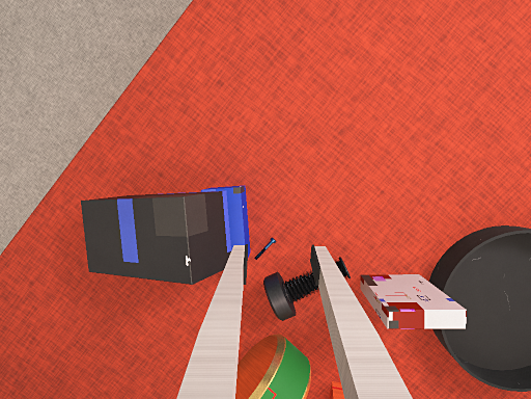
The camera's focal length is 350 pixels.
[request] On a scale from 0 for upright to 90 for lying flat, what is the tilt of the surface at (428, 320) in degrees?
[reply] 90 degrees
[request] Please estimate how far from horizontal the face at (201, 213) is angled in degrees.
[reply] 63 degrees
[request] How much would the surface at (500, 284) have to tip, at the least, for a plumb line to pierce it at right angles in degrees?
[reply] 0 degrees
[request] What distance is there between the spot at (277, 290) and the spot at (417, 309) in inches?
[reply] 4 in
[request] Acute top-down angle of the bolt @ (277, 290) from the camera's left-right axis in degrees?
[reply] 25 degrees
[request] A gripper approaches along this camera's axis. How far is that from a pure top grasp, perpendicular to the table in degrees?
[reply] 5 degrees
